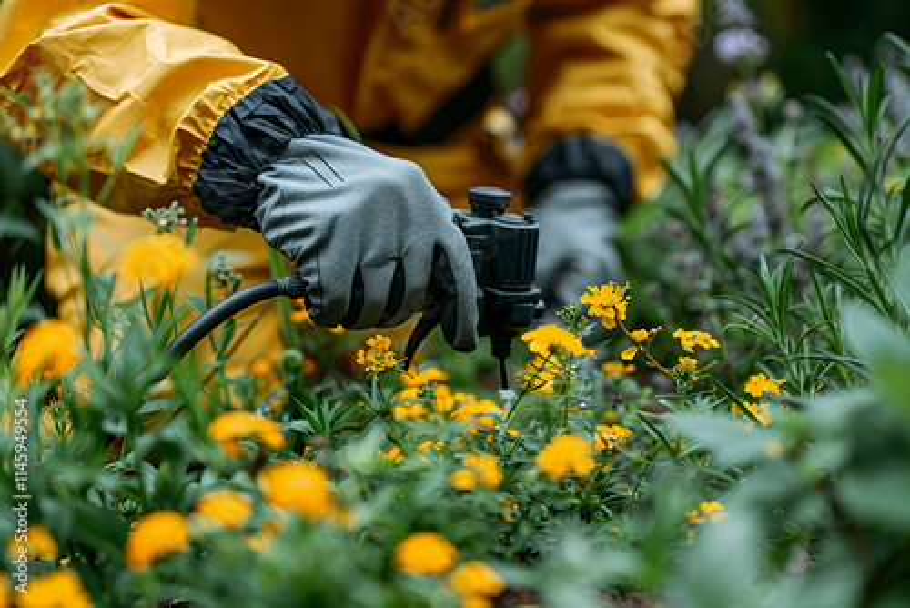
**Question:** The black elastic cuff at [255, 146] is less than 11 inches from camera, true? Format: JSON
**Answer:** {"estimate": false}

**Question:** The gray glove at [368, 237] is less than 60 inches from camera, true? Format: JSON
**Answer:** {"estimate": true}

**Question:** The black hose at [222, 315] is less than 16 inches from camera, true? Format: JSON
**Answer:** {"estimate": false}

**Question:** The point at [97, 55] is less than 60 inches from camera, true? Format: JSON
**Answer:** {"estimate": true}

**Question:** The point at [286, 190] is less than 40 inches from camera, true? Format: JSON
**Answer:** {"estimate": true}

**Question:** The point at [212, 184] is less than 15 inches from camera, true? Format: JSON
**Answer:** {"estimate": false}

